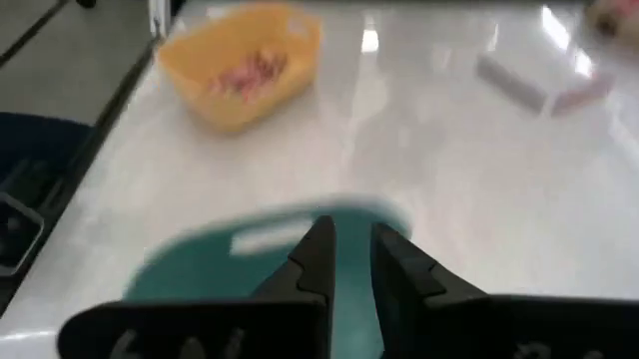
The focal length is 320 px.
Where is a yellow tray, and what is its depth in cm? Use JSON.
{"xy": [272, 26], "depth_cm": 37.6}
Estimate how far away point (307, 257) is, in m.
0.074
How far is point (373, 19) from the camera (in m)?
0.458
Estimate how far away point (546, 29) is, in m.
0.439
